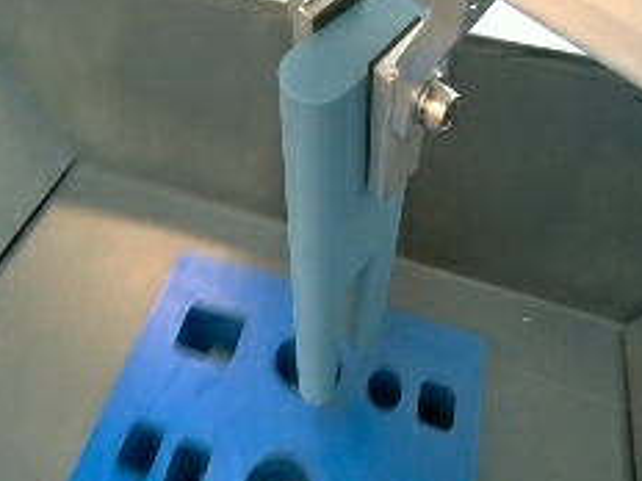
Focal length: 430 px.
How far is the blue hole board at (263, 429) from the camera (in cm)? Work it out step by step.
Real span ≈ 23.5 cm
Edge pixels: (99, 420), (478, 443)
Span in pixels = √((478 − 99)² + (443 − 420)²) = 380 px
Depth = focal length × real span ÷ span in pixels = 430 × 23.5 ÷ 380 = 26.6 cm
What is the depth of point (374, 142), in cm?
13.3
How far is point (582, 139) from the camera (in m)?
0.30
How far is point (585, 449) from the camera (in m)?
0.30
